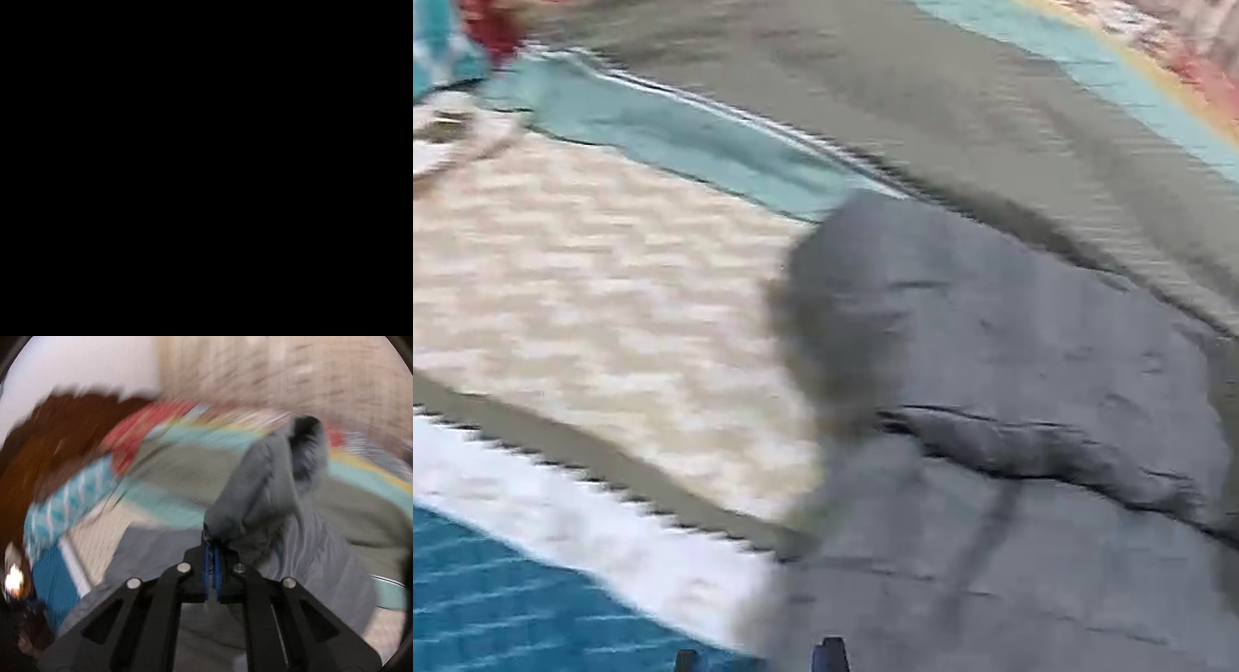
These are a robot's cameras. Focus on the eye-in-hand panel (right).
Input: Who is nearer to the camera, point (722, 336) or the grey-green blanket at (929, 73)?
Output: point (722, 336)
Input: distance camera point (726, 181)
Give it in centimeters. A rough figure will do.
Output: roughly 53 centimeters
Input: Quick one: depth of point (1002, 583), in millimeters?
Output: roughly 240 millimeters
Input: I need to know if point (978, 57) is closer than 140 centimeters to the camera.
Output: yes
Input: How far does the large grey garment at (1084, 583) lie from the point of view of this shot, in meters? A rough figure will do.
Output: roughly 0.25 meters
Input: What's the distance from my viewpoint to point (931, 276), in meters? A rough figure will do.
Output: roughly 0.35 meters
